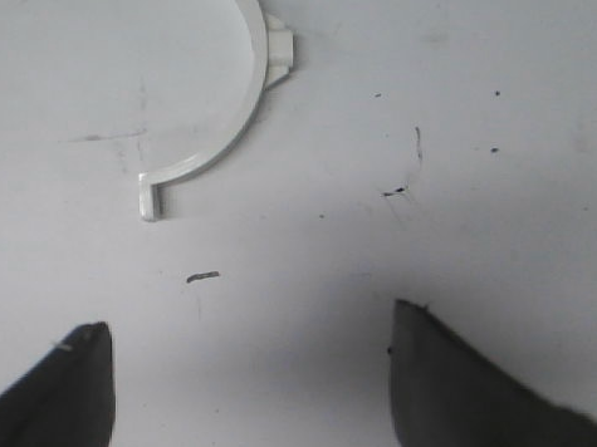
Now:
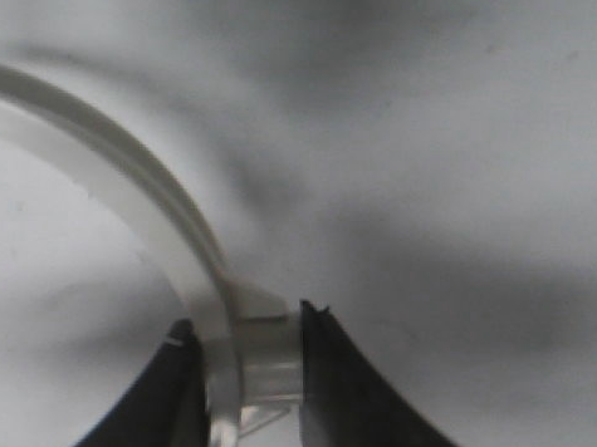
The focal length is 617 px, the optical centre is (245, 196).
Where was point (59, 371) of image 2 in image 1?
out of view
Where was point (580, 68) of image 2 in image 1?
[40, 6]
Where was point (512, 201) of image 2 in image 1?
[12, 76]
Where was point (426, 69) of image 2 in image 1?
out of view
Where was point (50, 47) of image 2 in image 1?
out of view
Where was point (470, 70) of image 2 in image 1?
out of view
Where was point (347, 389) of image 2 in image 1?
on the gripper
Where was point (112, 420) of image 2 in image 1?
on the gripper
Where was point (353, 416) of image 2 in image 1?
on the gripper
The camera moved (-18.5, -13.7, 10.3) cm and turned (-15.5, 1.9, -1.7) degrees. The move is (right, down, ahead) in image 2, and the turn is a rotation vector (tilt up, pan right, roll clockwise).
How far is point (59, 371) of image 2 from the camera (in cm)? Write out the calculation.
Same point in image 1: out of view, so can't triangulate
Estimated depth ≈ 16.4 cm
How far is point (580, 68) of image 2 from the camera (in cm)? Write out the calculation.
Same point in image 1: (40, 6)
Lens distortion: small
With the camera's turn undone = (40, 6) rotated by (15.5, -1.9, 1.7) degrees = (-4, -211)
Disparity in x = -4 − 580 = -584 px
Pixels from centre = -4 − 245 = -249 px
Depth = (focal length × move right − pixels from centre × move ahead) ÷ disparity = (617 × (-18.5) − (-249) × 10.3) ÷ (-584) = (-11414.5 − (-2564.7)) ÷ (-584) = -8849.8 ÷ (-584) = 15.2 cm
